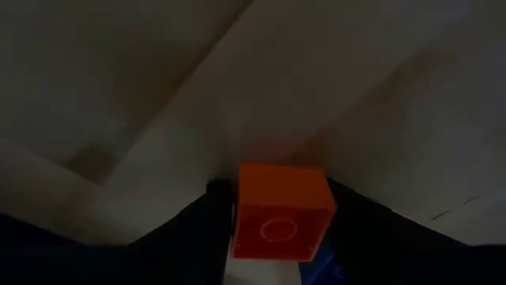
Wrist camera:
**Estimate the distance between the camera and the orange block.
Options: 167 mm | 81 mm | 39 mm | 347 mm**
81 mm

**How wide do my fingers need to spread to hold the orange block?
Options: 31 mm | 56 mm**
31 mm

